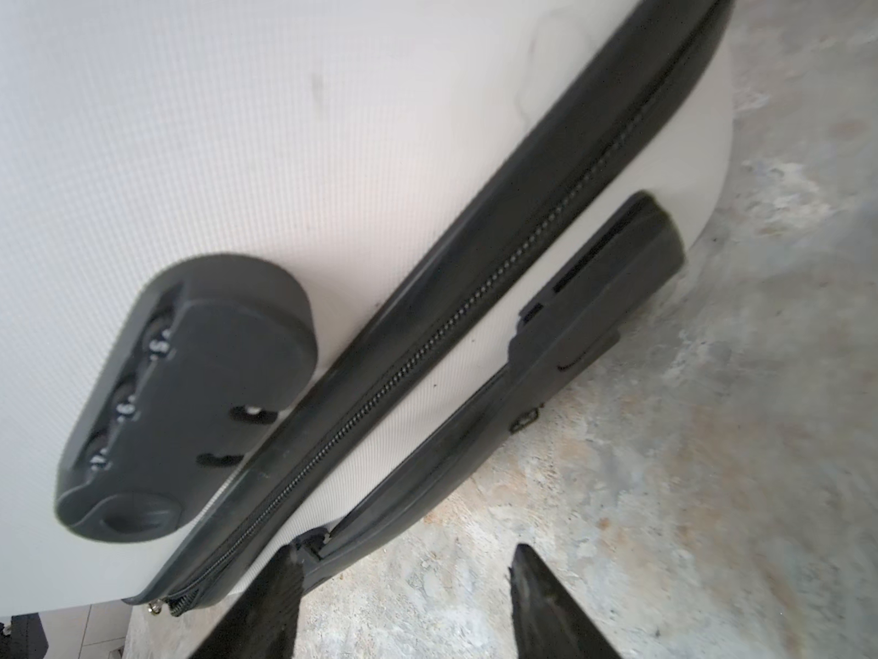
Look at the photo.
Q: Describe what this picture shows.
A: A pale suitcase with dark zip trim, a handle and a built-in combination lock rests on a mottled grey floor, with two dark gripper fingers at the bottom edge.
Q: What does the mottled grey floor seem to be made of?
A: It looks like concrete or stone.
Q: How far apart are the fingertips and the black handle seen at (543, 364)? Tell me briefly.
A: About 0.067 m straight-line.
Q: What is the two-direction offset between the gripper axis and the black combination lock seen at (191, 398)? Tell me briefly.
A: You'd go 0.038 m to the left and 0.049 m up.
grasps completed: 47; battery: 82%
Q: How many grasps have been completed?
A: 47 grasps
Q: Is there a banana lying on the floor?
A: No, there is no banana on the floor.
